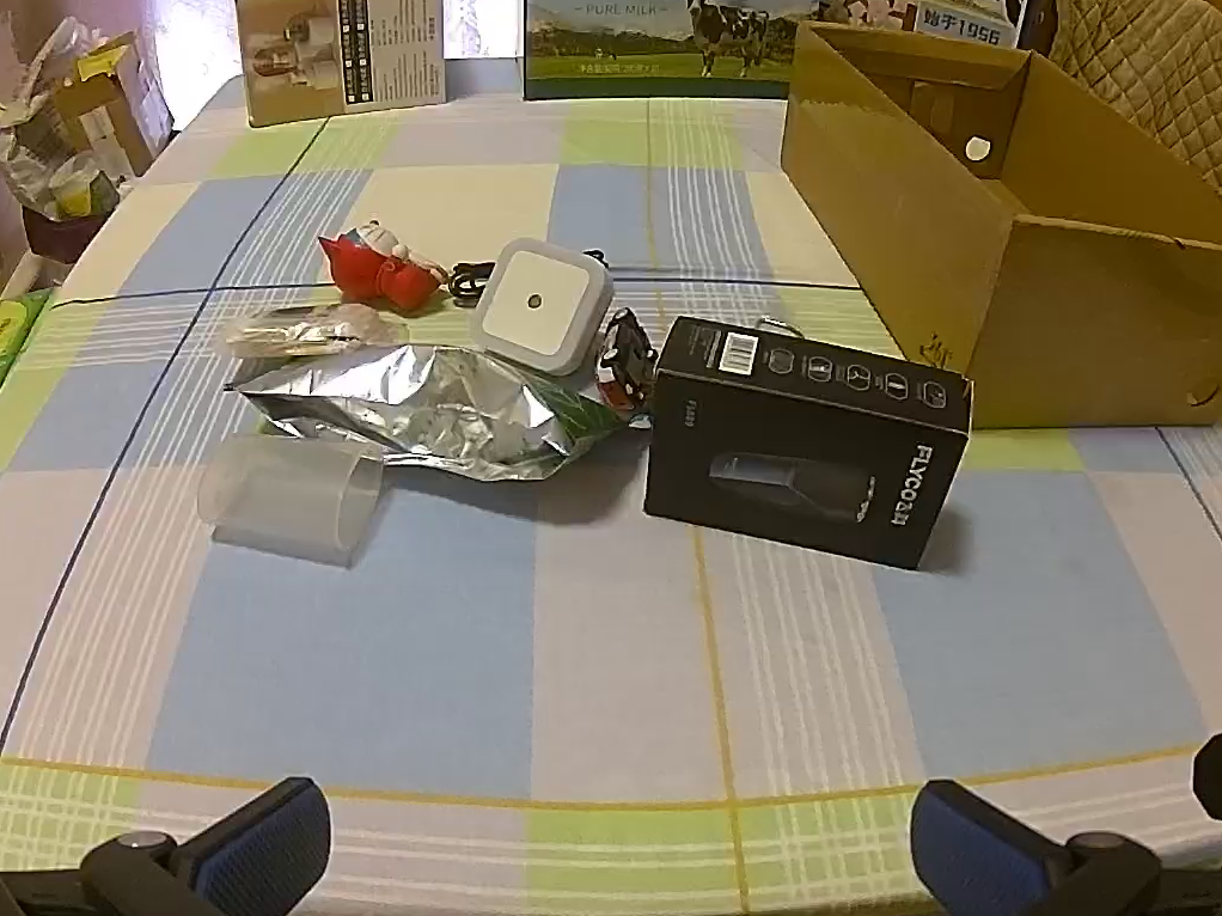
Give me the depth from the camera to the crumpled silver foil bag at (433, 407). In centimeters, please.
38.4
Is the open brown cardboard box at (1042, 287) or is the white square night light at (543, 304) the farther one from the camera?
white square night light
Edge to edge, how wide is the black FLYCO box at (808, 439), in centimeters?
8.8
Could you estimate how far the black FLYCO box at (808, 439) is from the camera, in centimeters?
34.3
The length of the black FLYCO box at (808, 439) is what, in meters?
0.126
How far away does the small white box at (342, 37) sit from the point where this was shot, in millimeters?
635
